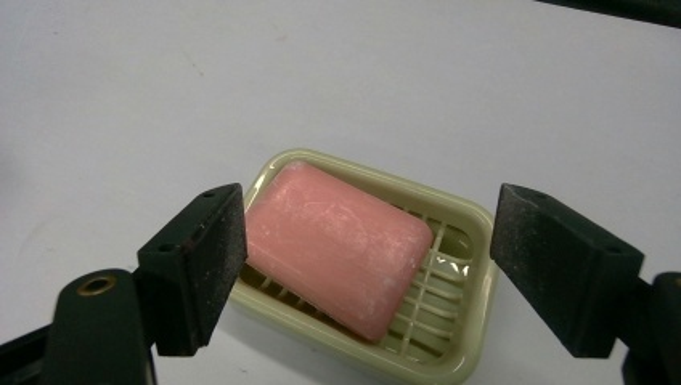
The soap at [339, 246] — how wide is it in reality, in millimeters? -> 51 mm.
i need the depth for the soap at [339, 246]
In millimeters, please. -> 143 mm.
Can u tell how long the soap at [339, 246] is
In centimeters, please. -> 7.5 cm.
